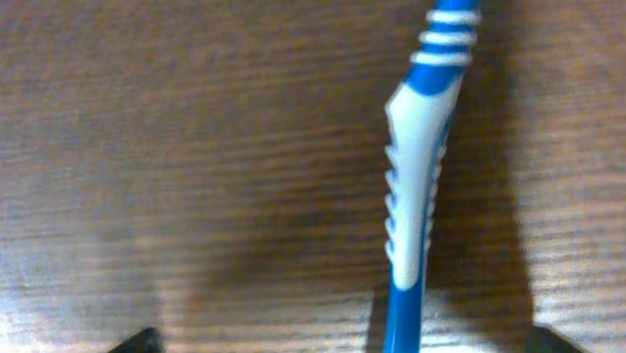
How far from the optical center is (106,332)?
0.103m

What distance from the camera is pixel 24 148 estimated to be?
0.314 ft

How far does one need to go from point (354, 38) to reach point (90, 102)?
0.056 meters

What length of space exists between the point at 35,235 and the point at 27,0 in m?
0.049

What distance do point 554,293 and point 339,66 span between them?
68mm

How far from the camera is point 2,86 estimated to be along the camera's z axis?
94 millimetres

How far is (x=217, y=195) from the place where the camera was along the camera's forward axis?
9.4 centimetres

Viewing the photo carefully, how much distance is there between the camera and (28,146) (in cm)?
9.6

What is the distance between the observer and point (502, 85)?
8.5 cm

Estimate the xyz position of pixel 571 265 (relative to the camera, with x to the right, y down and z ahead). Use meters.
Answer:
(0.057, 0.019, 0.091)

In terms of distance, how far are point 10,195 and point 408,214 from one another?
0.086m

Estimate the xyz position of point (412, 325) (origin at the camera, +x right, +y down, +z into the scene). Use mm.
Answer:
(21, 32, 91)

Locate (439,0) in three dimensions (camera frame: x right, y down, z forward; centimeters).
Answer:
(2.4, -3.3, 8.1)

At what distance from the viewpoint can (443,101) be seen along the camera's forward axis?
0.265ft

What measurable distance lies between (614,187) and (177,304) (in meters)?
0.098

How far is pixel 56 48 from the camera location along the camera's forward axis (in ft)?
0.299

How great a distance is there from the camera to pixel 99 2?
0.089 m

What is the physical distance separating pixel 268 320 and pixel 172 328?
0.023 meters
